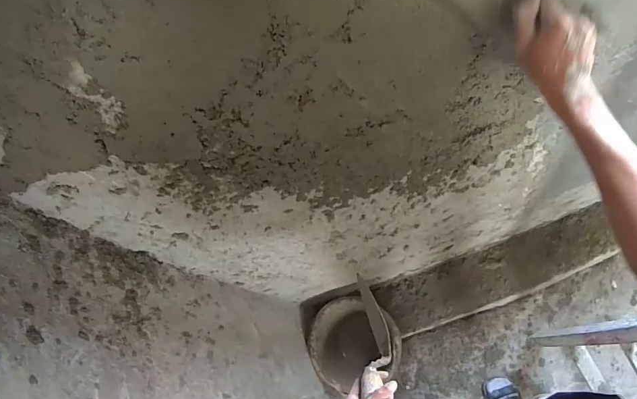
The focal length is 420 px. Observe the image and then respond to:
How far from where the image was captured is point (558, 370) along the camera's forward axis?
119.2 centimetres

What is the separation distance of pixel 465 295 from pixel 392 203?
682 millimetres

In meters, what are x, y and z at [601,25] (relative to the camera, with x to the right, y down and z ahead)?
(0.343, -0.226, 0.400)

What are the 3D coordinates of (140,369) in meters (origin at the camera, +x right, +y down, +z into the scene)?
(-0.314, 0.270, 0.606)

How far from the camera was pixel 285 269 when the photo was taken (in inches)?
39.01

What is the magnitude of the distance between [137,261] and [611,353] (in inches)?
56.61

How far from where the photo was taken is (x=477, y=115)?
55.8 centimetres

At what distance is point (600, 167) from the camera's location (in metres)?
0.33

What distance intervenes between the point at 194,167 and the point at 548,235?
3.898 feet

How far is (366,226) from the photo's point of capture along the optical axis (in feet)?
2.87

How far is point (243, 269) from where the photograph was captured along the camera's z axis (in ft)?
3.01

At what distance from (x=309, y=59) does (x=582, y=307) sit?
1.34 metres

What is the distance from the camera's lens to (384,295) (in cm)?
141.0

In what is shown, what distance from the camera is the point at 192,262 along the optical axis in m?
0.81

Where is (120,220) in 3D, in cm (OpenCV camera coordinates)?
(-32.2, 3.4, 61.0)

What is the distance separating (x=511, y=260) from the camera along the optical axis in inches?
50.66
